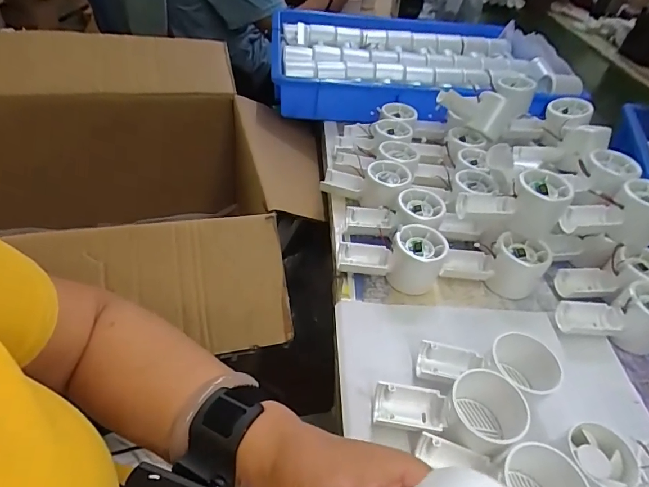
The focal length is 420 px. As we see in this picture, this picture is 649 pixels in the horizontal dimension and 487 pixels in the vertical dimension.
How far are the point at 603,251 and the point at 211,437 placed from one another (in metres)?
0.485

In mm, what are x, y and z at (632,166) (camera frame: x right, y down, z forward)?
(366, -91, 494)

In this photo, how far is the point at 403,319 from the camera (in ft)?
1.445

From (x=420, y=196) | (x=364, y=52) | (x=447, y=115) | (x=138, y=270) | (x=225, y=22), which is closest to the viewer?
(x=138, y=270)

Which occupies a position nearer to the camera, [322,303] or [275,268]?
[275,268]

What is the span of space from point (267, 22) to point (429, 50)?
0.423 metres

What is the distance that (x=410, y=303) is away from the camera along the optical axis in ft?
1.502

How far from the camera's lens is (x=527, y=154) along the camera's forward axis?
57.8 centimetres

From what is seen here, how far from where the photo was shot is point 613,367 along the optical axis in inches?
16.86

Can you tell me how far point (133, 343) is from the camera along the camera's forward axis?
30.2cm

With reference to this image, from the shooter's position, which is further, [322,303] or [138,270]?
[322,303]

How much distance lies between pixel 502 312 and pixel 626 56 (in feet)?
4.070

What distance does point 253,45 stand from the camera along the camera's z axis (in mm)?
1183

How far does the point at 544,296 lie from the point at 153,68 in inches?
29.10

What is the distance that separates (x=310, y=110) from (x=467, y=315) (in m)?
0.450

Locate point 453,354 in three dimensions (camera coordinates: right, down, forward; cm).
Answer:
(12.0, 10.4, 38.8)

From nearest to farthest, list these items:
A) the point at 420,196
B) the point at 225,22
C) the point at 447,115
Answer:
the point at 420,196
the point at 447,115
the point at 225,22

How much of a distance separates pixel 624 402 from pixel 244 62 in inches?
43.57

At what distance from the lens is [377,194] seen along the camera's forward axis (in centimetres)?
53.1

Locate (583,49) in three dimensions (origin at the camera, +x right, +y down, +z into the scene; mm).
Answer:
(975, -729, 1567)

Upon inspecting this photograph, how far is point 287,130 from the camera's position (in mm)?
741

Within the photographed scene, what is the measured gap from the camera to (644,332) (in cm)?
43.1

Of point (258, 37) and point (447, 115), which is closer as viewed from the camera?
point (447, 115)
